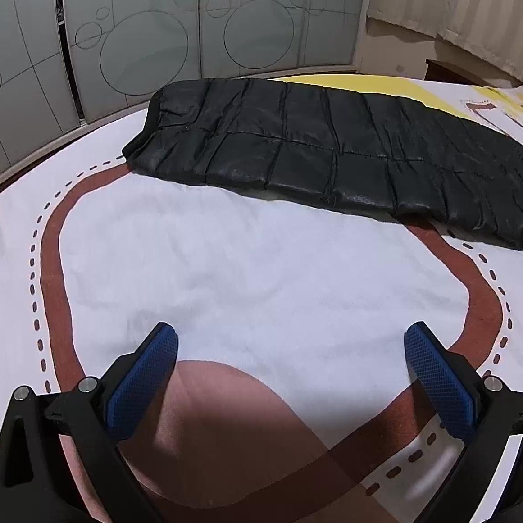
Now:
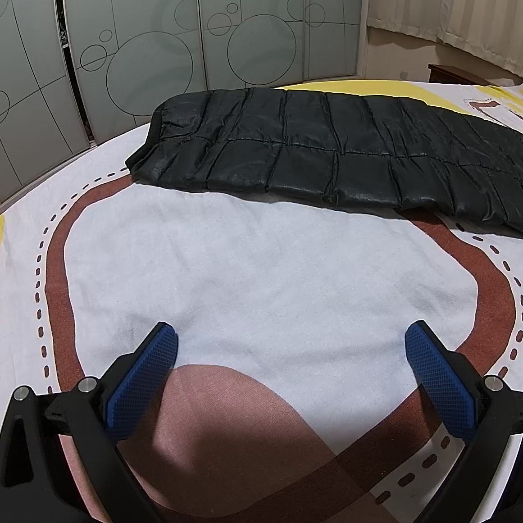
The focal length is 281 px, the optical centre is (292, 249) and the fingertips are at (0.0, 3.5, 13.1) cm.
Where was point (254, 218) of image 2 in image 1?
[252, 215]
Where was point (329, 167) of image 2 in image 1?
[328, 167]
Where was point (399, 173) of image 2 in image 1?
[396, 177]
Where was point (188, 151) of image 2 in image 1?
[187, 141]
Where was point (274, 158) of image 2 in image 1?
[273, 155]
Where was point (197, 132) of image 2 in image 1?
[196, 122]
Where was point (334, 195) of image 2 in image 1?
[332, 196]
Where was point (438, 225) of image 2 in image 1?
[430, 231]
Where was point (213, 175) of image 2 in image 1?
[212, 169]
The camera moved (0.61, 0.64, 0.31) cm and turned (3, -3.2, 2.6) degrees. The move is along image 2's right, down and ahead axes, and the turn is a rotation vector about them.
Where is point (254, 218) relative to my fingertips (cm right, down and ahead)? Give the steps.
Same point in image 1: (252, 215)
Lens distortion: small
With the camera's turn undone = (252, 215) rotated by (-3, 3.2, -2.6) degrees = (267, 231)
Shift in x = 267 - 254 = 13 px
Pixels from centre = 267 - 292 = -25 px
Depth = (focal length × move right - pixels from centre × move ahead) / shift = (281 × 0.61 - (-25) × 0.31) / 13 = (171.41 - (-7.75)) / 13 = 179.16 / 13 = 13.8 cm
Right of the camera = (x - centre x) × depth / focal length = (254 - 292) × 13.8 / 281 = -1.9 cm
Down from the camera = (y - centre y) × depth / focal length = (218 - 249) × 13.8 / 281 = -1.5 cm
From the fingertips = (right, down, depth) - fingertips = (-1.9, -1.5, 13.8) - (0.0, 3.5, 13.1) = (-1.9, -5.0, 0.7) cm
Between the fingers? no
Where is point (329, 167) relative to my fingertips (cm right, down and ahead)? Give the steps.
Same point in image 1: (328, 167)
Lens distortion: small
With the camera's turn undone = (328, 167) rotated by (-3, 3.2, -2.6) degrees = (340, 180)
Shift in y = 180 - 167 = 13 px
Pixels from centre = 180 - 249 = -69 px
Depth = (focal length × move down - pixels from centre × move ahead) / shift = (281 × 0.64 - (-69) × 0.31) / 13 = (179.84 - (-21.39)) / 13 = 201.23 / 13 = 15.5 cm
Right of the camera ≈ 2.1 cm
Down from the camera ≈ -4.7 cm
From the fingertips = (right, down, depth) - fingertips = (2.1, -4.7, 15.5) - (0.0, 3.5, 13.1) = (2.1, -8.2, 2.4) cm
Between the fingers? no
